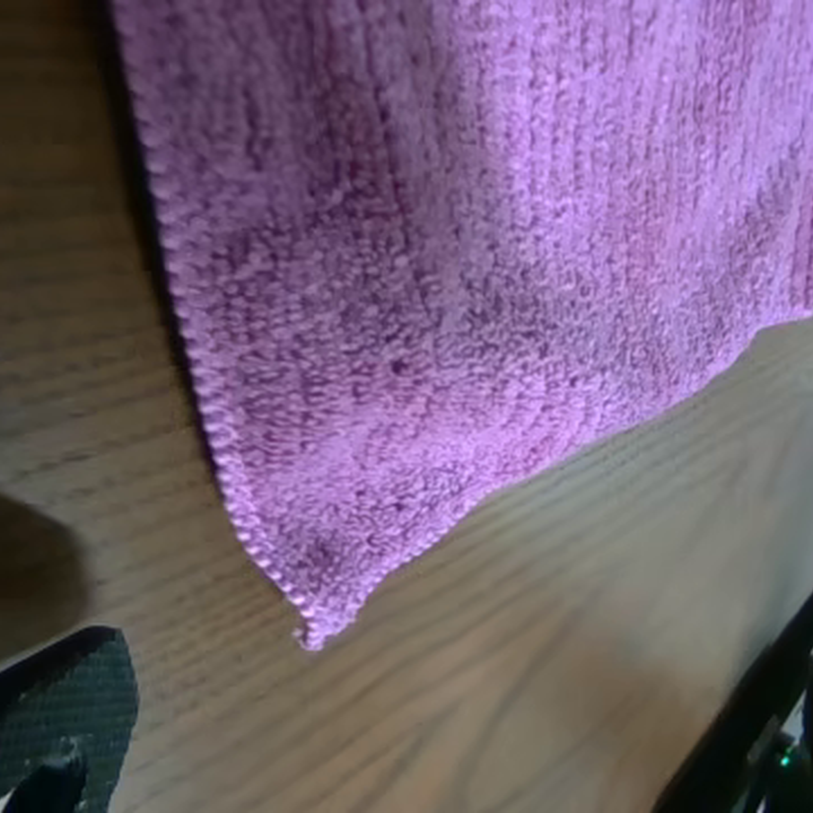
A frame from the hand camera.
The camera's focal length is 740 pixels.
The purple cloth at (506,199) is located 8.6 cm from the end effector's fingertips.
